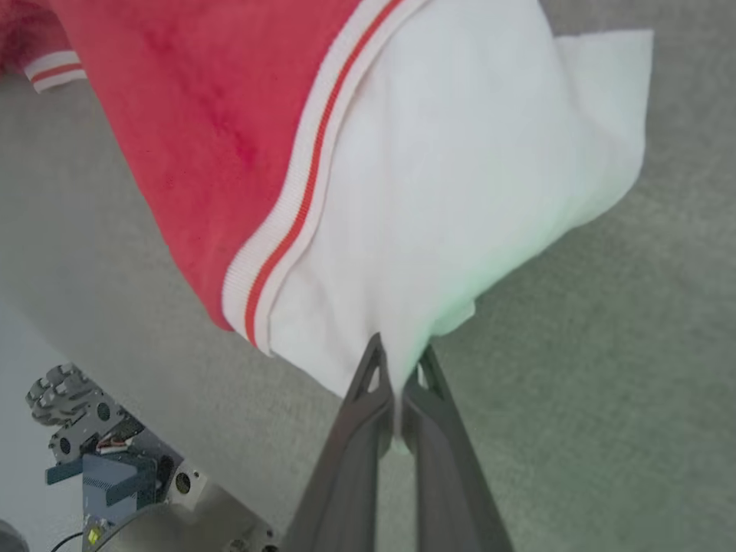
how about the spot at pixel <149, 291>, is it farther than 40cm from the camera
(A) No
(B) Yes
A
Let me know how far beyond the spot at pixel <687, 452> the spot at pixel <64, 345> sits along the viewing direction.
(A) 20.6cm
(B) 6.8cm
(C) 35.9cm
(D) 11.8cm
D
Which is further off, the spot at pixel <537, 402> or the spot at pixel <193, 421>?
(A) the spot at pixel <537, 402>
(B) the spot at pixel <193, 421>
B
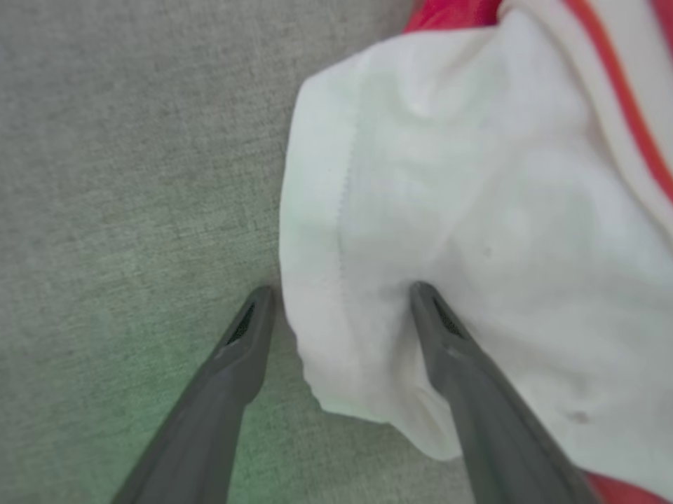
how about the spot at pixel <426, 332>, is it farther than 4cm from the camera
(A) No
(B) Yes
B
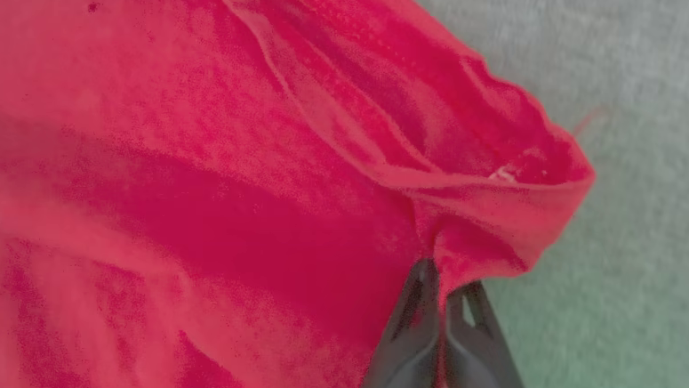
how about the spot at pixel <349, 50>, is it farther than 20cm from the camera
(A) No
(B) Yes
A
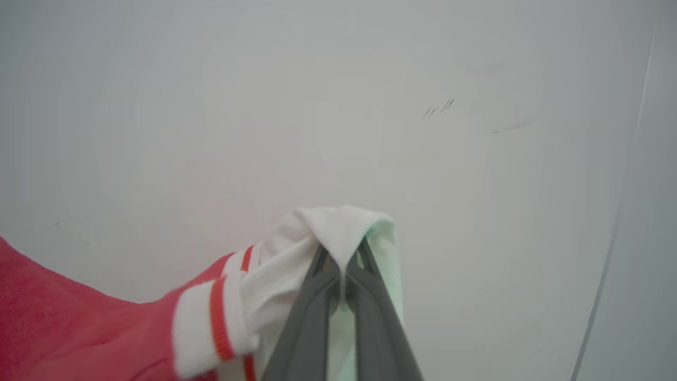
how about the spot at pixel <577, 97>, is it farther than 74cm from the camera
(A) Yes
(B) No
B
